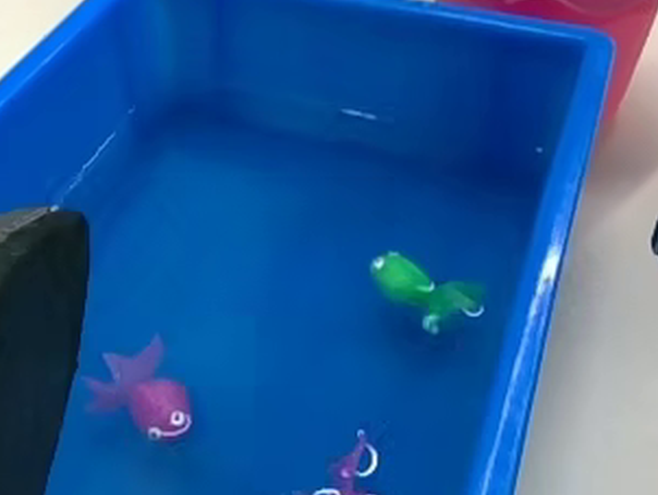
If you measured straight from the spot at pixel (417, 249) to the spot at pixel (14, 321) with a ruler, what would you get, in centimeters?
Best guess: 26 centimeters.
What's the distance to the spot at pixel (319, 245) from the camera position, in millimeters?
Estimated at 331 millimeters.
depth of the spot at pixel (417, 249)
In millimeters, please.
The depth is 323 millimeters.
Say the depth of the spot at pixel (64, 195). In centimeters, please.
Around 32 centimeters.
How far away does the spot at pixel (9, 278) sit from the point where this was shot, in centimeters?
About 7 centimeters.
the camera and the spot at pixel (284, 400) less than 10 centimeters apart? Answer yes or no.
No.
